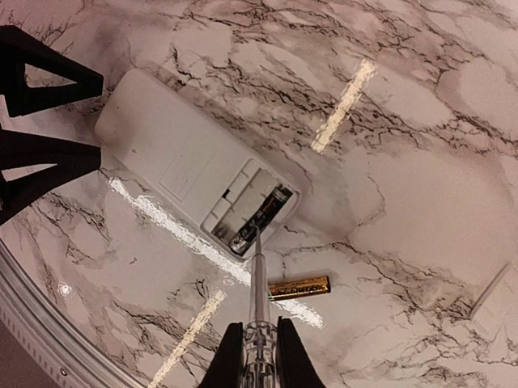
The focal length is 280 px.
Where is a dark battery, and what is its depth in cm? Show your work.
Position in the image: (273, 202)
Edge pixels: (233, 251), (286, 188)
Apparent span = sqrt((286 - 233)^2 + (251 - 188)^2) = 82 px
True span ≈ 4.5 cm
Distance from the camera = focal length * true span / apparent span = 280 * 4.5 / 82 = 15.4 cm
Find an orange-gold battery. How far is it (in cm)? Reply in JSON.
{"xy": [316, 286], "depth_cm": 14.9}
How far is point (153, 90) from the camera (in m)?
0.15
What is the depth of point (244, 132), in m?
0.16
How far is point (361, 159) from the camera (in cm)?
14.7
